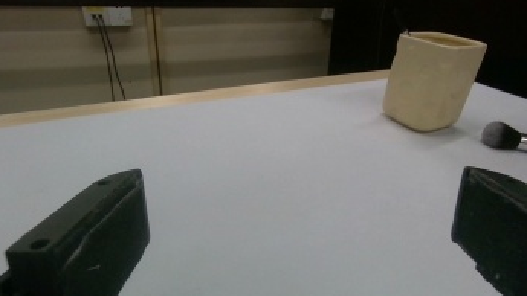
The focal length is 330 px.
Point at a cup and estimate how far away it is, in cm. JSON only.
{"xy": [439, 57], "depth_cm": 36.9}
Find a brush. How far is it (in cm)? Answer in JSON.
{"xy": [500, 136], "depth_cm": 38.8}
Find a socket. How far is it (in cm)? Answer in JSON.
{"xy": [118, 14], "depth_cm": 126.8}
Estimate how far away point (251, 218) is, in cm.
26.0
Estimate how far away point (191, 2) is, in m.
1.055
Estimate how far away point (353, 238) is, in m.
0.249
